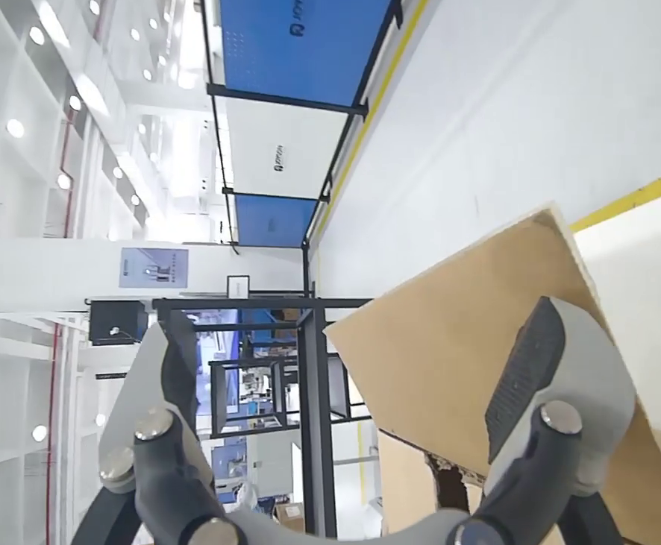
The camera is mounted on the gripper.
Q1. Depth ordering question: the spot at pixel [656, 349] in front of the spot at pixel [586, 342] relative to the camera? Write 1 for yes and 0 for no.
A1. 0

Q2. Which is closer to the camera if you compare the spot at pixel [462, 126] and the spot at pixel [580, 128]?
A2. The spot at pixel [580, 128]

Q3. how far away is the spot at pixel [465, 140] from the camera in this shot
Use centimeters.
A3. 159.2 centimetres

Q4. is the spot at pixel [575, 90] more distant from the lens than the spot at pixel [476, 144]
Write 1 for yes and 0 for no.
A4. 0

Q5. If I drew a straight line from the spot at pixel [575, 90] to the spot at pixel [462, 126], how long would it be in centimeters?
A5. 63.4 centimetres

